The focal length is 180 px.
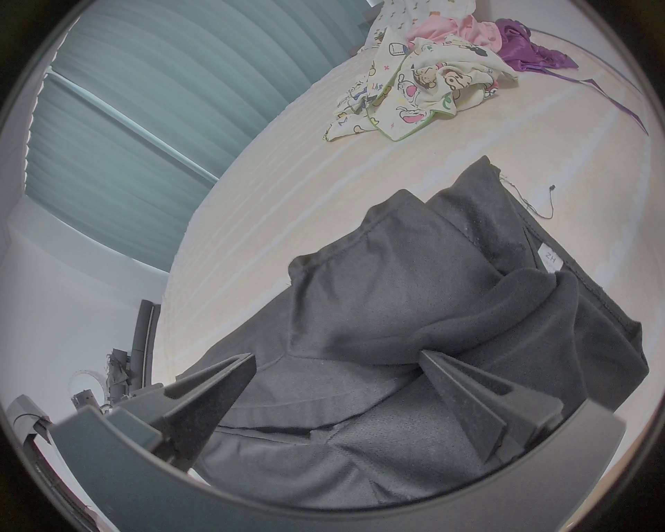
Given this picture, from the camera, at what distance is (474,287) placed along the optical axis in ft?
0.287

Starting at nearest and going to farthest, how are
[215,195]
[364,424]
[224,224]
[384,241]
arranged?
[364,424] → [384,241] → [224,224] → [215,195]

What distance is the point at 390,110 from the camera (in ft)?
0.631

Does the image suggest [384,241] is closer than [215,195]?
Yes

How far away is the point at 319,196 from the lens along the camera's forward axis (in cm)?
22.8

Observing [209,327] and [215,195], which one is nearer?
[209,327]

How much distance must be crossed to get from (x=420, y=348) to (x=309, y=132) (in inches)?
18.27

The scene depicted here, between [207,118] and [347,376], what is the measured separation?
1.645 meters

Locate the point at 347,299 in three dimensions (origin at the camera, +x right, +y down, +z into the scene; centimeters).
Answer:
(1.1, 2.4, 13.3)

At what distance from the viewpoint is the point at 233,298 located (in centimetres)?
26.3

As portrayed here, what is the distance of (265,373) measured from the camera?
0.505 ft

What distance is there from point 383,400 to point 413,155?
0.223 metres

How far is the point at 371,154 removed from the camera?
0.202 meters

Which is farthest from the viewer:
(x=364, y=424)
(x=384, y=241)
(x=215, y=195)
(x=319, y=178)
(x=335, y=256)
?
(x=215, y=195)

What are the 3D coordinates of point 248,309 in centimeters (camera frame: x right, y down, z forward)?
(-11.4, 5.9, 22.9)

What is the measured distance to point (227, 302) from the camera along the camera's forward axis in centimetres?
27.3

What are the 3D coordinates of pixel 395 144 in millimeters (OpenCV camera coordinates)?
(77, -149, 186)

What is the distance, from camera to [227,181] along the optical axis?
0.745 m

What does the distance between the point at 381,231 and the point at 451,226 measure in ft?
0.173

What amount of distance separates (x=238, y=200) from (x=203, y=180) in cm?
126.8

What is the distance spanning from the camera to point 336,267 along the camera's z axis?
0.499ft

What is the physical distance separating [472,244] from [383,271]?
6.4 cm
